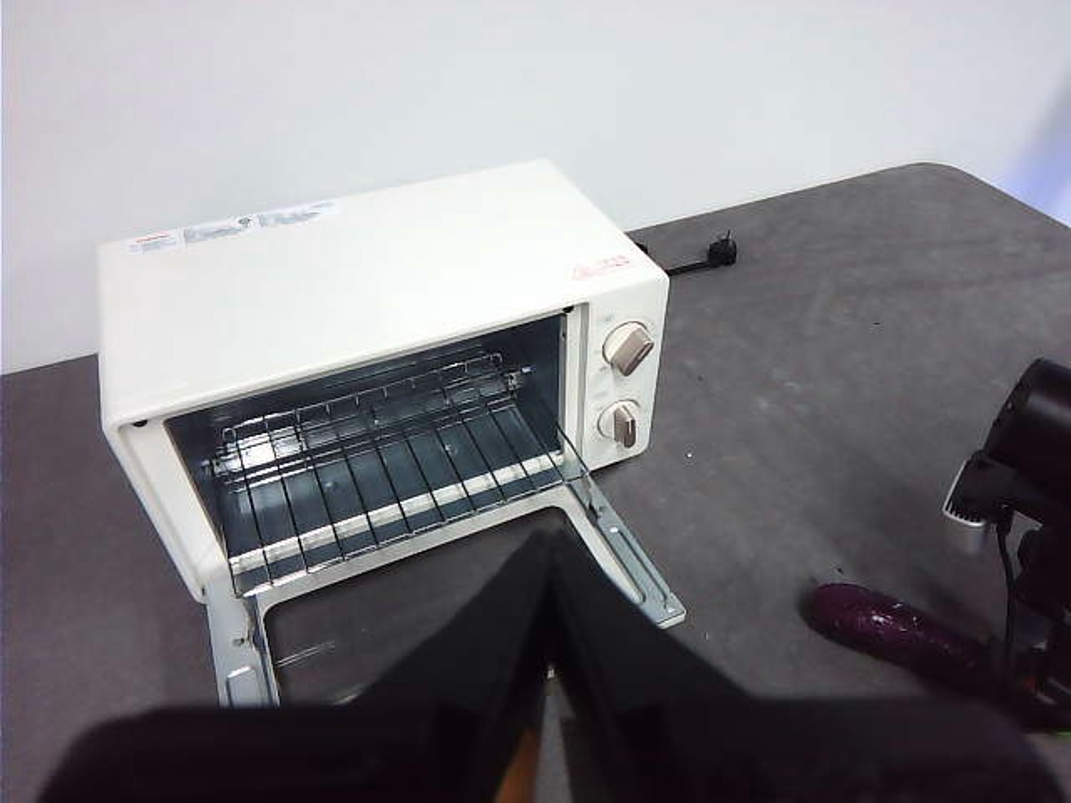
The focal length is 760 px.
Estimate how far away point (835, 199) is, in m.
1.034
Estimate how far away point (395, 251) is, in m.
0.543
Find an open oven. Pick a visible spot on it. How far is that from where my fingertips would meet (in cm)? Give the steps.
Where the fingertips would meet: pixel (554, 585), depth ≈ 12.3 cm
Open oven: pixel (370, 335), depth ≈ 46.6 cm
Forward = object depth - fingertip depth = 46.6 - 12.3 = 34.3 cm
Right of the fingertips ≈ -11.0 cm
Down from the fingertips ≈ -7.1 cm
Total distance = sqrt(forward^2 + right^2 + down^2) = sqrt(34.3^2 + (-11.0)^2 + (-7.1)^2) = 36.7 cm
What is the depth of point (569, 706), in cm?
10.5
